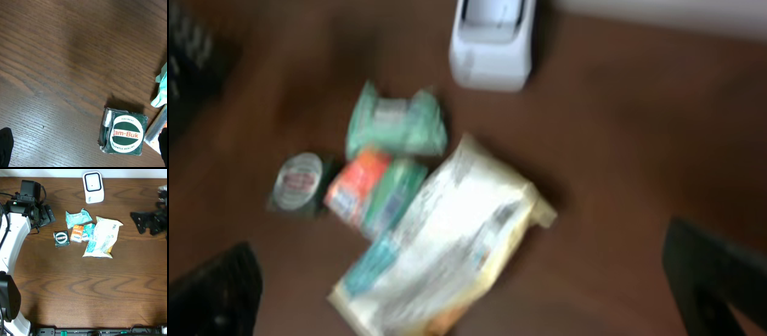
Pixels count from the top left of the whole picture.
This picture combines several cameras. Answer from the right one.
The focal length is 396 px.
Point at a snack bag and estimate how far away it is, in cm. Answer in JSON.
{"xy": [446, 241], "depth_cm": 36.2}
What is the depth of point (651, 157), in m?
0.388
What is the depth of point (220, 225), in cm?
47.8
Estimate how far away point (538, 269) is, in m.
0.364
